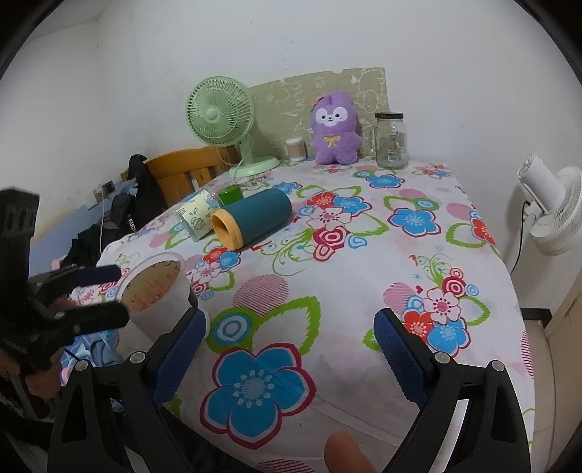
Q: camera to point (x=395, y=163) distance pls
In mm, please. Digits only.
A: 471
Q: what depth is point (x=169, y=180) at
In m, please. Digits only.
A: 0.972
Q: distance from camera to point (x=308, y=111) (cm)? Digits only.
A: 61.1
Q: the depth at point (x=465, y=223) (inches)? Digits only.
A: 10.1
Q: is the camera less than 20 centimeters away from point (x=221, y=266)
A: No
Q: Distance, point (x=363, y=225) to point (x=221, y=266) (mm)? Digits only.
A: 201
